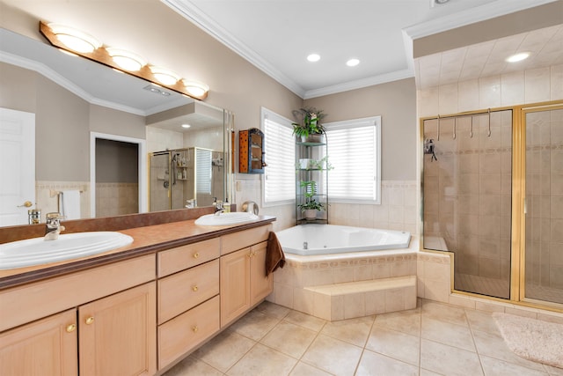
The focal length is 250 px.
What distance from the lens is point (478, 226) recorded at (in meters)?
2.54

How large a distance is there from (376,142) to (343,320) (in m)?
2.37

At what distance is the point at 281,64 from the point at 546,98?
8.57ft

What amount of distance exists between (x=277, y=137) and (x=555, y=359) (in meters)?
3.14

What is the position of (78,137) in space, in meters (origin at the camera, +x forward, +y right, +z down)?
(1.47, -1.22, -0.30)

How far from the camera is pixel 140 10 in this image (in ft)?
5.92

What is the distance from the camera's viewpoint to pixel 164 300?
1.35m

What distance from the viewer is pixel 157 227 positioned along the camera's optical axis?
5.85 feet

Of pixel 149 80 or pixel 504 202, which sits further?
pixel 504 202

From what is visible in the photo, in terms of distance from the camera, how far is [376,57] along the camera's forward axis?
2889 millimetres

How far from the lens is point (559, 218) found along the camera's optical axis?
2.25 m

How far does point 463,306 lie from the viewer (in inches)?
92.2

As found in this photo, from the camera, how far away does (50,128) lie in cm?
134

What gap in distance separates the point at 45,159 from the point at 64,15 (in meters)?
0.86

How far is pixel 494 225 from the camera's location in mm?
2453

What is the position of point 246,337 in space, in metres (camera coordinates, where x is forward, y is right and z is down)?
(1.88, -0.27, 1.14)

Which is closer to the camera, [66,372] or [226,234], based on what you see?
[66,372]

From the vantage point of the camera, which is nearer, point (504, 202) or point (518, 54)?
point (518, 54)

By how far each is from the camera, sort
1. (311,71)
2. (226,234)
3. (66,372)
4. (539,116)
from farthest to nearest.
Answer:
(311,71) > (539,116) > (226,234) > (66,372)

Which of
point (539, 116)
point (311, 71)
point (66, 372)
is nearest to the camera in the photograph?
point (66, 372)

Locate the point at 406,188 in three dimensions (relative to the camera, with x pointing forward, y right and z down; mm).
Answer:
(3283, 1674, 0)

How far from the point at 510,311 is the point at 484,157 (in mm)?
1437

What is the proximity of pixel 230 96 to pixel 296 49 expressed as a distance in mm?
909
